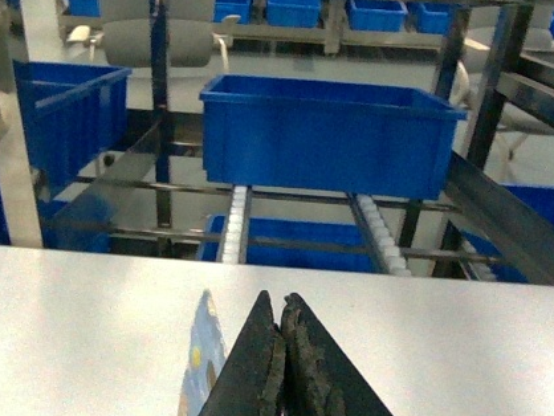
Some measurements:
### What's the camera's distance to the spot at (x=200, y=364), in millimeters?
312 millimeters

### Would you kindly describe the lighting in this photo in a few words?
Bright and fairly even

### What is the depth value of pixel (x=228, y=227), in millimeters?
817 millimeters

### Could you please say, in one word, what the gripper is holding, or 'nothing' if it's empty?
Nothing

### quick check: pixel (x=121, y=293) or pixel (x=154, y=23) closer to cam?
Pixel (x=121, y=293)

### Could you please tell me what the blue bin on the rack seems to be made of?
Blue plastic

